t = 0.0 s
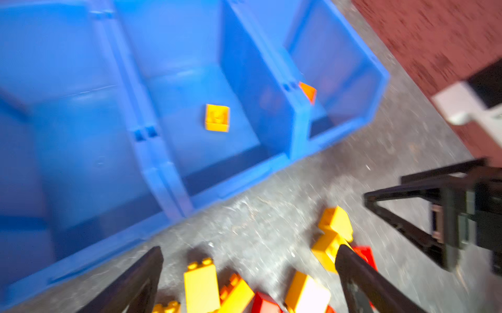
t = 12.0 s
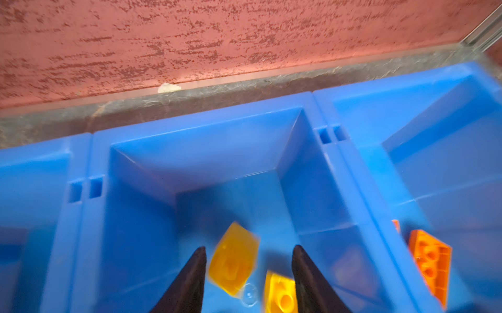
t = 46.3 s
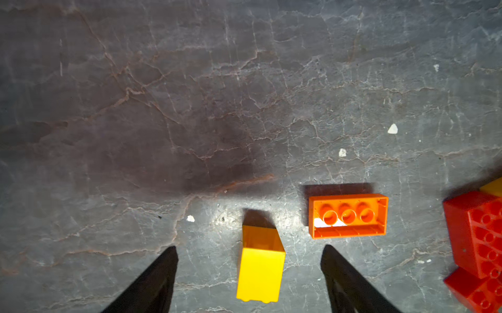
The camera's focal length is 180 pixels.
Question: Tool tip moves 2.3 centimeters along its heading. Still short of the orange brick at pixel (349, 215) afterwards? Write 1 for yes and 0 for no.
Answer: 1

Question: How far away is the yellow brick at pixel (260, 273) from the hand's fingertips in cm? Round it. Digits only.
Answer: 5

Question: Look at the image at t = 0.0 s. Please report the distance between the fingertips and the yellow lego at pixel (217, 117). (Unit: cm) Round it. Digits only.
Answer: 21

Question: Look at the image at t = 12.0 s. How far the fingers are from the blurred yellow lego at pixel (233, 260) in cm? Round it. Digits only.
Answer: 5

